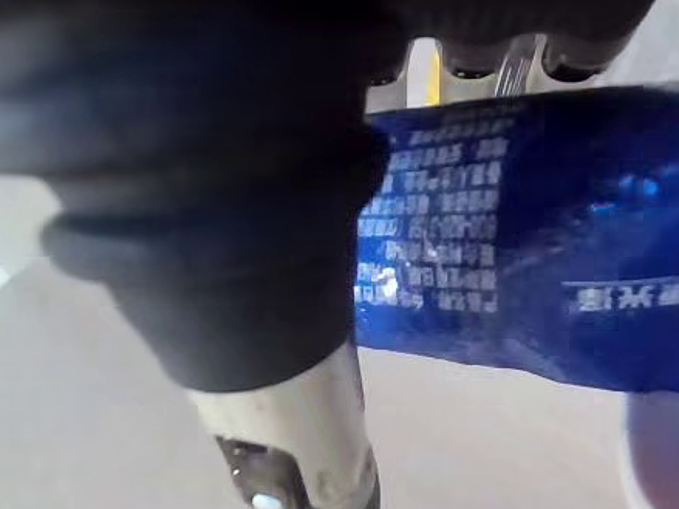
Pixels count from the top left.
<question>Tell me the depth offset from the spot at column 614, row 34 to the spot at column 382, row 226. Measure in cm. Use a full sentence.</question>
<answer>In this image, the spot at column 382, row 226 is behind the spot at column 614, row 34 by roughly 2.4 cm.</answer>
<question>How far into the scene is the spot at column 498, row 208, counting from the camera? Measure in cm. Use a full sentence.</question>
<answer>Measured from the camera, the spot at column 498, row 208 is 8.6 cm away.</answer>
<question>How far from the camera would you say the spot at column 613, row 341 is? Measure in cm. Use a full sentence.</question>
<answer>The spot at column 613, row 341 is at a depth of 7.6 cm.</answer>
